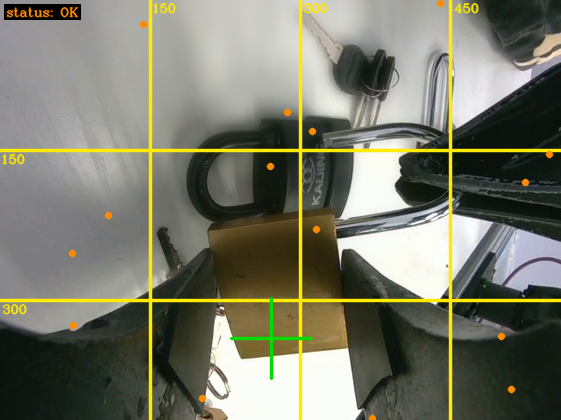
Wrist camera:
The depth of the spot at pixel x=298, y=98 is 18.4 centimeters.
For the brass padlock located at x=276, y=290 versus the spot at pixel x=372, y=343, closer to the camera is the spot at pixel x=372, y=343.
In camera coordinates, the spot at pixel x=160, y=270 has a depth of 14.5 centimeters.
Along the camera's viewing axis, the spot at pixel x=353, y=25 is 20.6 centimeters out.
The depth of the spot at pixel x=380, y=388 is 8.6 centimeters.
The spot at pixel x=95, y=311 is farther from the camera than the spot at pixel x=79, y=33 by 2.2 centimeters.
